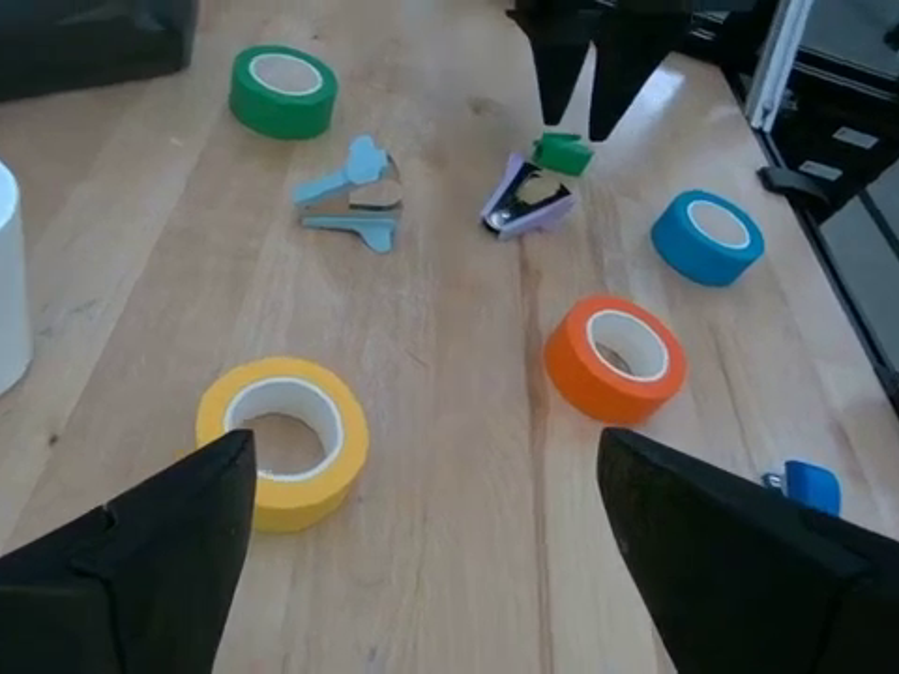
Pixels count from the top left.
[request] To close the horizontal gap between the green tape @ (281, 83) and the gripper by moving only the gripper, should it be shifted left or right?
[reply] Left.
[request] Is it true that the green tape @ (281, 83) is anywhere but the left half of the image?
[reply] No.
